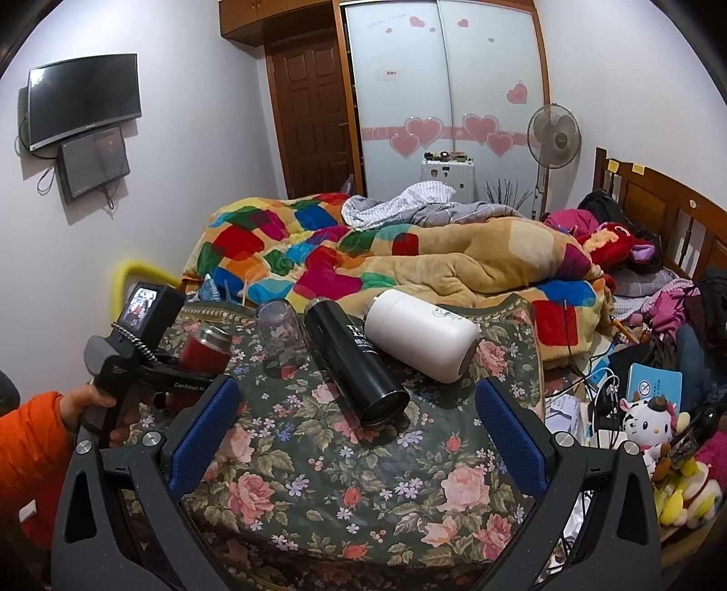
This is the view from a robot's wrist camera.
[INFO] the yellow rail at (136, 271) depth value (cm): 116
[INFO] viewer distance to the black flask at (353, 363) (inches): 12
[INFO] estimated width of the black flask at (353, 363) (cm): 6
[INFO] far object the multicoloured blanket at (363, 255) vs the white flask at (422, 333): multicoloured blanket
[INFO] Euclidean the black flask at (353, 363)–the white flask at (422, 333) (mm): 86
